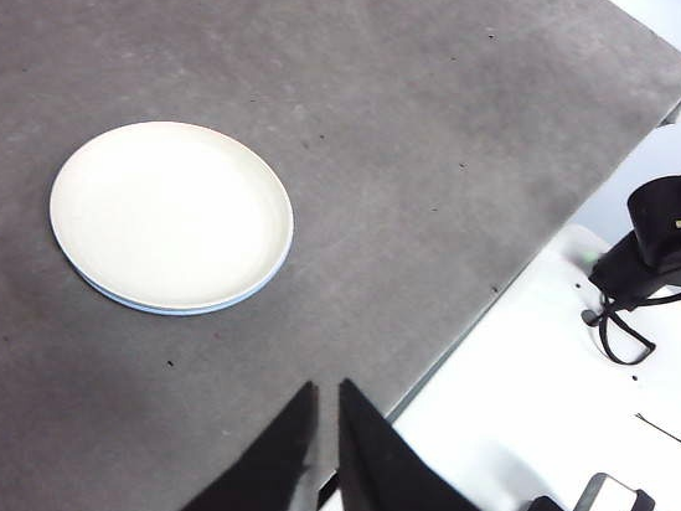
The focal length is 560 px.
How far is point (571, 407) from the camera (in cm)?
51.4
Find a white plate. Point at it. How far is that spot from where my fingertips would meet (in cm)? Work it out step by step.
Where the fingertips would meet: at (333, 397), depth ≈ 12.3 cm
White plate: at (173, 217), depth ≈ 51.7 cm
Forward = object depth - fingertip depth = 51.7 - 12.3 = 39.4 cm
Right of the fingertips ≈ -14.5 cm
Down from the fingertips ≈ -7.1 cm
Distance = √(forward² + right² + down²) = √(39.4² + (-14.5)² + (-7.1)²) = 42.6 cm
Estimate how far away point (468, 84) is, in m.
0.726
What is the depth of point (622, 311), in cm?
58.2
